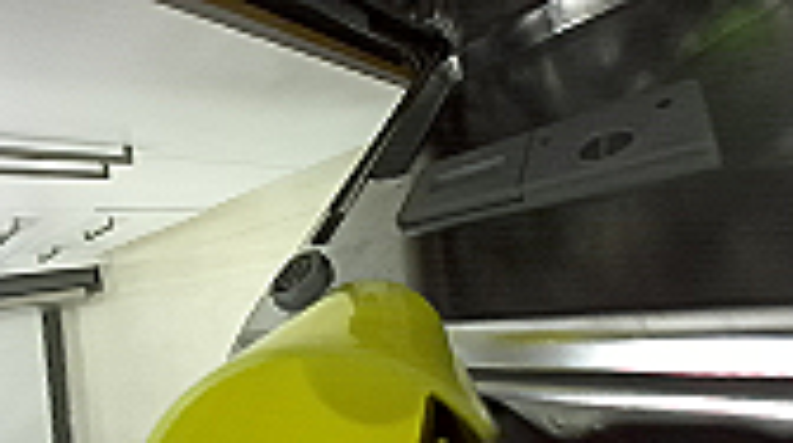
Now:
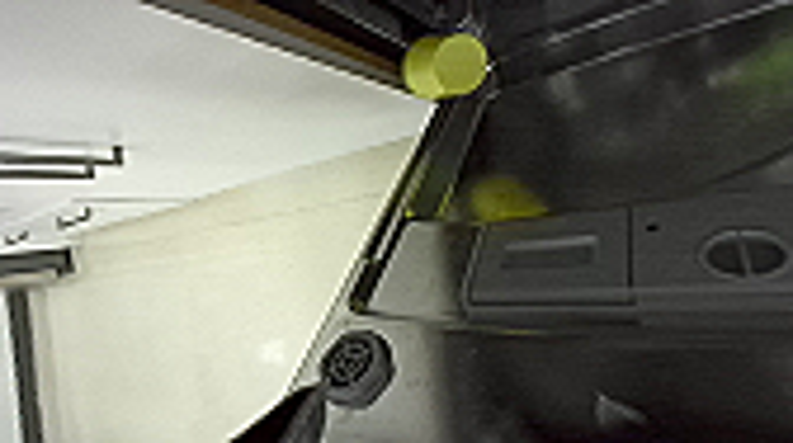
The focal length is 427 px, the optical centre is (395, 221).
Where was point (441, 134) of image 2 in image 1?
[407, 108]
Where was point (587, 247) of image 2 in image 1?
[495, 165]
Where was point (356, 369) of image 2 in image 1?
[298, 276]
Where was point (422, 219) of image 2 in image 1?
[382, 175]
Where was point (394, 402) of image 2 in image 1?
[327, 303]
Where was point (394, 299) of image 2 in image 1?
[345, 235]
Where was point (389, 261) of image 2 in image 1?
[347, 209]
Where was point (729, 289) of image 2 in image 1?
[595, 169]
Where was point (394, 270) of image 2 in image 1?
[353, 218]
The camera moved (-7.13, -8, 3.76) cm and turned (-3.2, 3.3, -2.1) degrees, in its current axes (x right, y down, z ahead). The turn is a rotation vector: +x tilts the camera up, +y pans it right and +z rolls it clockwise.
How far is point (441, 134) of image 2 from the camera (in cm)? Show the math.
In image 1: (407, 108)
Lens distortion: small
Corrected for the turn = (407, 108) rotated by (3.2, -3.3, 2.1) degrees = (387, 82)
Parallax in x = 387 - 441 = -54 px
Pixels from centre = 387 - 395 = -8 px
Depth = (focal length * move right - pixels from centre * move ahead) / parallax = (427 * (-7.13) - (-8) * 3.76) / (-54) = (-3044.51 - (-30.08)) / (-54) = -3014.43 / (-54) = 55.8 cm
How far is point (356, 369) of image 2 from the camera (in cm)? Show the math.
In image 1: (298, 276)
Lens distortion: small
Corrected for the turn = (298, 276) rotated by (3.2, -3.3, 2.1) degrees = (271, 248)
Parallax in y = 248 - 369 = -121 px
Pixels from centre = 248 - 221 = 27 px
Depth = (focal length * move down - pixels from centre * move ahead) / parallax = (427 * (-8) - 27 * 3.76) / (-121) = (-3416 - 101.52) / (-121) = -3517.52 / (-121) = 29.1 cm
